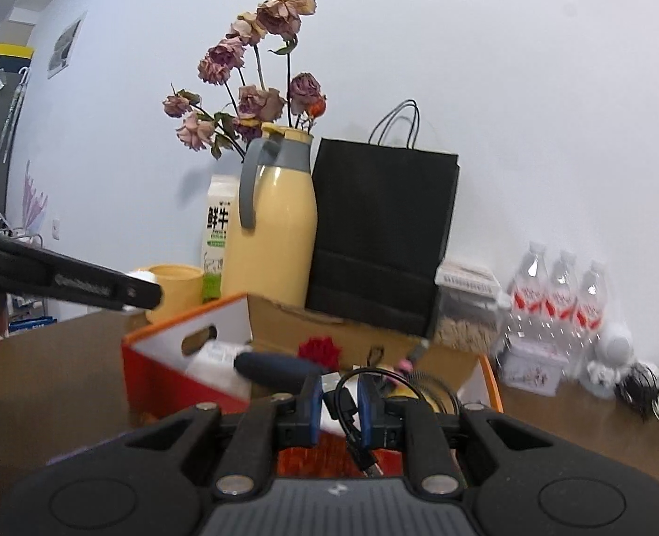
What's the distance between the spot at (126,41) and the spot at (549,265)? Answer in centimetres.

154.7 centimetres or so.

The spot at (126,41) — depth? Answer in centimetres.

Approximately 97.3 centimetres.

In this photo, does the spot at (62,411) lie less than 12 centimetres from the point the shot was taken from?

No

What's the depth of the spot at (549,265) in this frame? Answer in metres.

Depth: 0.551 metres.

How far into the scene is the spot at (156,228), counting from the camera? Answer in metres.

Roughly 0.938 metres from the viewpoint.

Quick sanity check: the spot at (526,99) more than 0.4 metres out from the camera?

Yes

